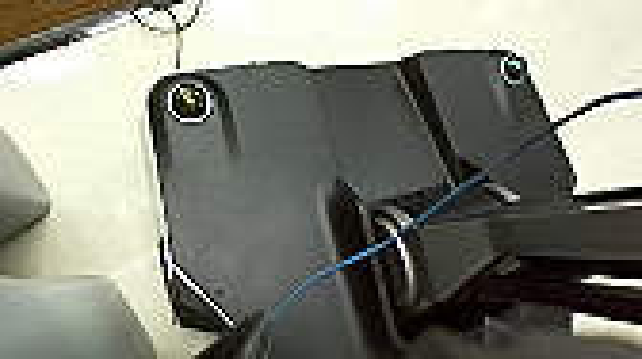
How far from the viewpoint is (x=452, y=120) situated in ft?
1.82

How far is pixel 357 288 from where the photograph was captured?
0.41 m

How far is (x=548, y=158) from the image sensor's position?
1.968 ft

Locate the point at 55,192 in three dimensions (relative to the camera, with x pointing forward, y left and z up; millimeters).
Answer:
(609, 466, -23)

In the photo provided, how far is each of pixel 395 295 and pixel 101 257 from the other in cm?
56.8

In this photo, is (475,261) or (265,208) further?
(265,208)

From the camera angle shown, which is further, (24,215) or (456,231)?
(24,215)

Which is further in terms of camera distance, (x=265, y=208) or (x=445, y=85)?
(x=445, y=85)

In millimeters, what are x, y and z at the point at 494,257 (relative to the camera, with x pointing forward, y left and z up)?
(310, -156, -70)

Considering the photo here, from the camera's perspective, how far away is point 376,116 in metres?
0.54

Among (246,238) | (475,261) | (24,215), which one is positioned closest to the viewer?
(475,261)

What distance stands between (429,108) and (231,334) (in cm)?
52.7

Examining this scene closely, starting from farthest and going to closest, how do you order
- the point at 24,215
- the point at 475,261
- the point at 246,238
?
the point at 24,215
the point at 246,238
the point at 475,261

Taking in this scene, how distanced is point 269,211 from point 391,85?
0.982ft

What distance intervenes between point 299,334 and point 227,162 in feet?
0.72

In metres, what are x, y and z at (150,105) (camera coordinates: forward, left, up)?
(0.424, 0.208, 0.092)

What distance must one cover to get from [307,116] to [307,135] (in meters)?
0.03

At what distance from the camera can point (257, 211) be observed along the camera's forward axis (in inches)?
16.84

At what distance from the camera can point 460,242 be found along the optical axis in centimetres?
33.1

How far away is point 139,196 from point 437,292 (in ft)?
1.88

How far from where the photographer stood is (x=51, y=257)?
62.9 cm

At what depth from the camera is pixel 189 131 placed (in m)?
0.43

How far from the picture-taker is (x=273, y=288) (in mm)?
400
